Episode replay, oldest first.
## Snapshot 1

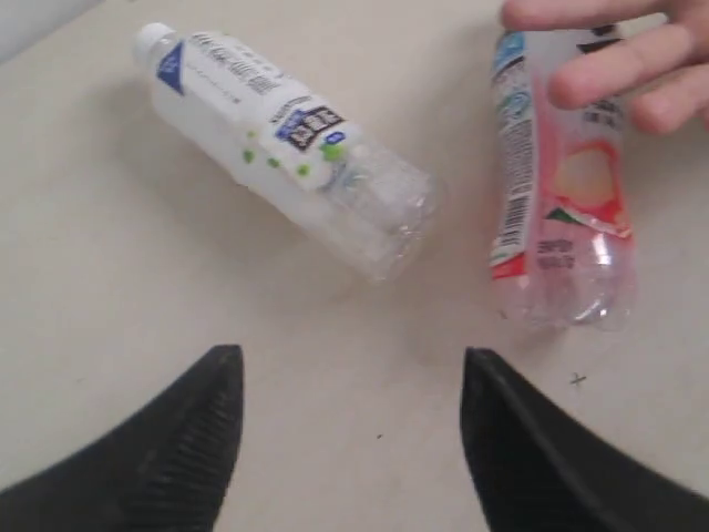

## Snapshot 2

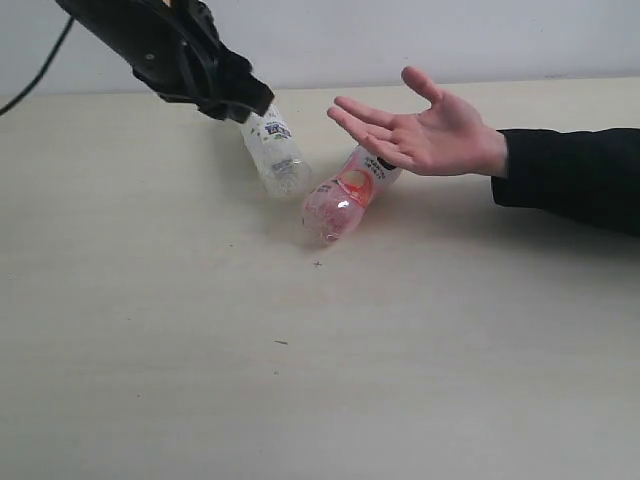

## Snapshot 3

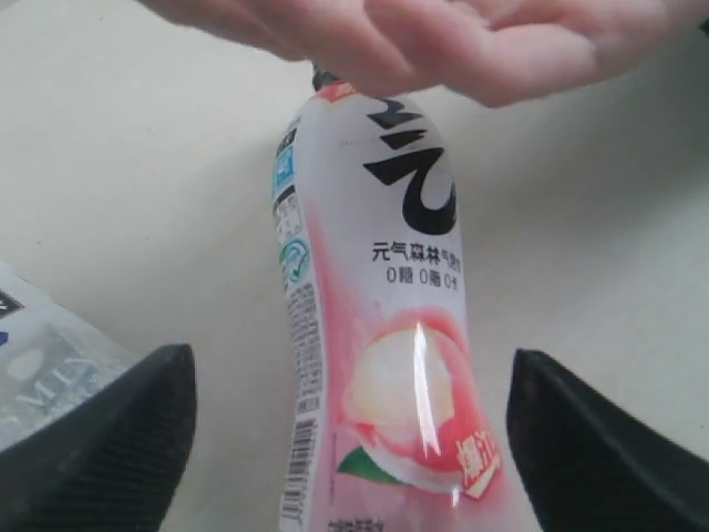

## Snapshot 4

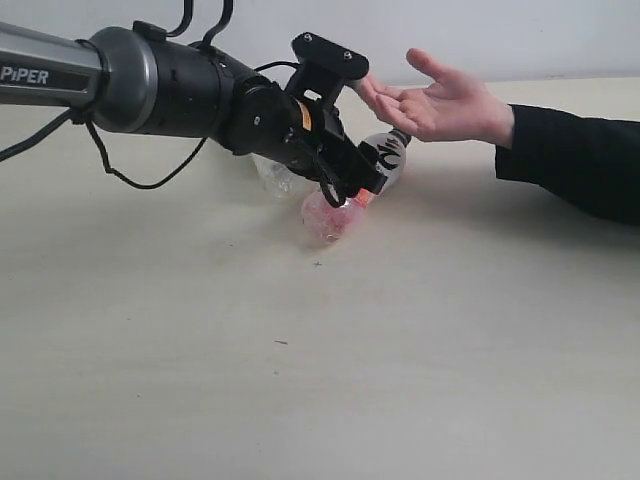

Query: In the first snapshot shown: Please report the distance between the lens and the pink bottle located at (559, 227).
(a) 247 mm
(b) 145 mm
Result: a
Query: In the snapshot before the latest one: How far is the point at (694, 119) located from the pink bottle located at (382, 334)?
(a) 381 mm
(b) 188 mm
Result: b
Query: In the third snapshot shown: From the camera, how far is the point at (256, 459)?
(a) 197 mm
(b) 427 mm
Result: a
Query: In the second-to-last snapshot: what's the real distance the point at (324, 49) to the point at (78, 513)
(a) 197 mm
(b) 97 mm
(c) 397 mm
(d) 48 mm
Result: b
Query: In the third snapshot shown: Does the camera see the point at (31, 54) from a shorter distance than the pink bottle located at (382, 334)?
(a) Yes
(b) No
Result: b
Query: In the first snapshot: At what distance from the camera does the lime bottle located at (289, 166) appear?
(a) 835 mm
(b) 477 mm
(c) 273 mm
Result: c
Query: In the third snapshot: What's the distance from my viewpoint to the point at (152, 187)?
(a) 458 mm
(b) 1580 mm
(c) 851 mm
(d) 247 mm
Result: d
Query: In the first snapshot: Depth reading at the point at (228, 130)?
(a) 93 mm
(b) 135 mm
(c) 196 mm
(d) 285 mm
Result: d
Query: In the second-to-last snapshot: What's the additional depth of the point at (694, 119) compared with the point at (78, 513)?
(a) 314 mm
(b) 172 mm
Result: b
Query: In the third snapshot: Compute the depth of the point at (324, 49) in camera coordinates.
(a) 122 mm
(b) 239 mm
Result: a
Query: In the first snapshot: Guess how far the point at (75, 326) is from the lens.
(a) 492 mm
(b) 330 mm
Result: b
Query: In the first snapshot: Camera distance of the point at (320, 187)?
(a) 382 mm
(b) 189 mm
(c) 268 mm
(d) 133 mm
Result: c
